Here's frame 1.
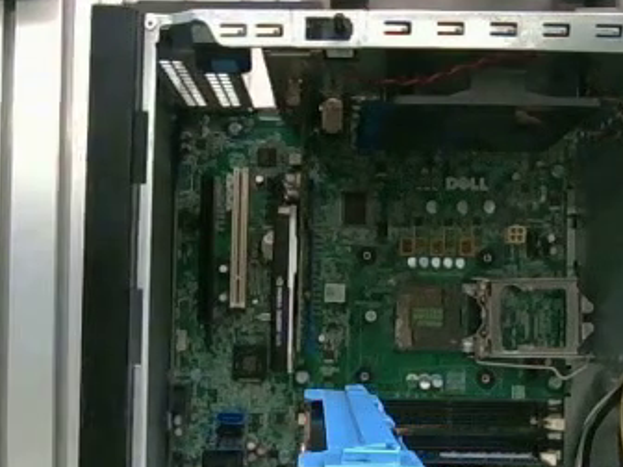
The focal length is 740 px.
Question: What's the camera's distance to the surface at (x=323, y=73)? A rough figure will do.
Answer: approximately 370 mm

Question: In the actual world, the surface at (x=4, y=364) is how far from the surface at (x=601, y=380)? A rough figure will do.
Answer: approximately 385 mm

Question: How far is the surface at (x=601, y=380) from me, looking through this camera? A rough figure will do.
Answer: approximately 455 mm

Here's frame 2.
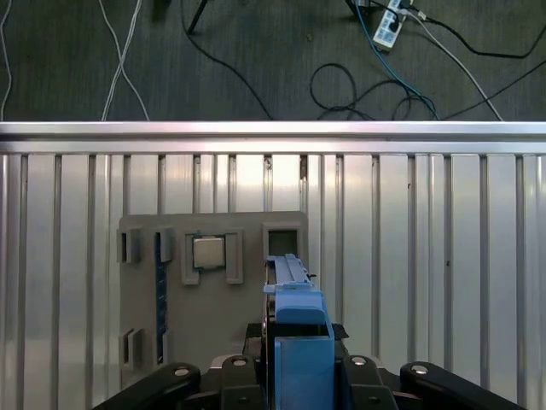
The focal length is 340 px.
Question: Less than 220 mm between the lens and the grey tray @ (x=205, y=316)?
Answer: no

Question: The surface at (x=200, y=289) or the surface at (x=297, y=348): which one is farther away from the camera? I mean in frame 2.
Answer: the surface at (x=200, y=289)

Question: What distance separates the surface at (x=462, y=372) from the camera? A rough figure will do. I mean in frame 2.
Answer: approximately 371 mm

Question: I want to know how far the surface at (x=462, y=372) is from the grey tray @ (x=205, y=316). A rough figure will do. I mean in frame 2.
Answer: approximately 291 mm

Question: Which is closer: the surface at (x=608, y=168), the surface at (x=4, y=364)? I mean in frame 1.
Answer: the surface at (x=608, y=168)

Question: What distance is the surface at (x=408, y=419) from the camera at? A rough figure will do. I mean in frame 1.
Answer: approximately 444 mm

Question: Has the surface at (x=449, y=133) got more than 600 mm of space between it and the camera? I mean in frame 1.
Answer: no

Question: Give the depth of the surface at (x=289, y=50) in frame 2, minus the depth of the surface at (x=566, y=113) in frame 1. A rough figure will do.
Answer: 895 mm

